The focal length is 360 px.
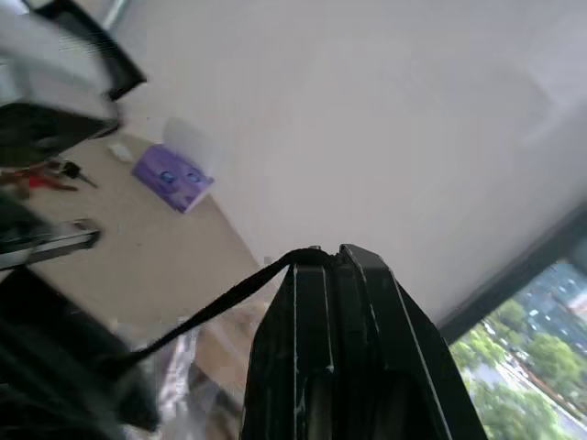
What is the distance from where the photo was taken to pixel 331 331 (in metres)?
0.066

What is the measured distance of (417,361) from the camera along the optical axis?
0.196 ft

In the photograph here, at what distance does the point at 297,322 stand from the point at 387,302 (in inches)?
0.70

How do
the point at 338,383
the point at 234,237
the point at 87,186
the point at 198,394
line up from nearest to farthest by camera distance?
the point at 338,383
the point at 198,394
the point at 87,186
the point at 234,237

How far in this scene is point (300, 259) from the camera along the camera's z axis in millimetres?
86

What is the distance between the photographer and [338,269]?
8.1 centimetres

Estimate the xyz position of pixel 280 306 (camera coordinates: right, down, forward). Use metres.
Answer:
(-0.002, 0.017, 0.072)

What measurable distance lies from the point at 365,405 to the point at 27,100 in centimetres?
9.9

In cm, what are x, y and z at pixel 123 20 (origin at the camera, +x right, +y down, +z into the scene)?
(-38.0, -45.8, 82.0)

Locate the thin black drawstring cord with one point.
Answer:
(197, 314)

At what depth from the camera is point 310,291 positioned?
74mm

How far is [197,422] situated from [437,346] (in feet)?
1.103

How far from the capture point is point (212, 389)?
36.2 cm

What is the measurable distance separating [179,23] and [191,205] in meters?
0.447

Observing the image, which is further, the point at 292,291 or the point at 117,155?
the point at 117,155

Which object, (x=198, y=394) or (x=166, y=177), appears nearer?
(x=198, y=394)

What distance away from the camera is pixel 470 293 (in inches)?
33.07

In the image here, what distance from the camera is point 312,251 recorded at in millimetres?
89
